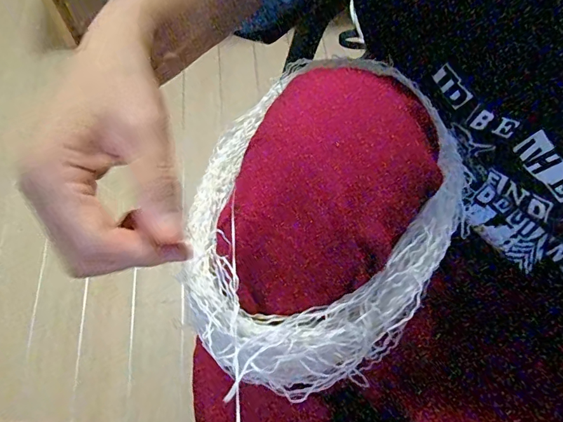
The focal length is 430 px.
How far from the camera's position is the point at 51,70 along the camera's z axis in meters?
1.939

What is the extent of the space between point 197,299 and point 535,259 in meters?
0.283

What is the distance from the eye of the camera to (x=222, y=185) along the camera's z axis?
0.300 m

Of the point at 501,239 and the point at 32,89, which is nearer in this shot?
the point at 501,239

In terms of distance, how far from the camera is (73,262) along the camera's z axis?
0.191 m

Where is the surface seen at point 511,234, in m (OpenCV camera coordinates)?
(0.193, 0.019, 0.359)

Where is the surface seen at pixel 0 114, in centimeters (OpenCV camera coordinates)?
(-127.8, -44.1, 194.7)

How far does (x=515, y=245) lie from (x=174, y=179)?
30.5 cm

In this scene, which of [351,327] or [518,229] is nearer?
[351,327]

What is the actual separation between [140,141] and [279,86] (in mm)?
152

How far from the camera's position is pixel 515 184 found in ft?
0.955

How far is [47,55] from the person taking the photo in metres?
1.851

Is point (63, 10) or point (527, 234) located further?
point (63, 10)

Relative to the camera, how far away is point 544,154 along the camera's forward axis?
26.2 cm

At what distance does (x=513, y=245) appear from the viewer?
0.363m

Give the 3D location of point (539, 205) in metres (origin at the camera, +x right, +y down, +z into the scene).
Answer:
(0.170, -0.004, 0.282)

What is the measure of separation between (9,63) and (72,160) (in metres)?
2.127

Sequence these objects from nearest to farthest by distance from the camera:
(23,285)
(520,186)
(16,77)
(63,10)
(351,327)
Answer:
(351,327), (520,186), (23,285), (63,10), (16,77)

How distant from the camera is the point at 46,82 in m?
1.955

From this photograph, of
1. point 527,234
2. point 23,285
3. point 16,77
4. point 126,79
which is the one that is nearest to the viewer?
point 126,79

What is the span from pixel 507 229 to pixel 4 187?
2.041m

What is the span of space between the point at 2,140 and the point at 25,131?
107mm

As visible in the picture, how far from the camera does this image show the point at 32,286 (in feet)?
3.874
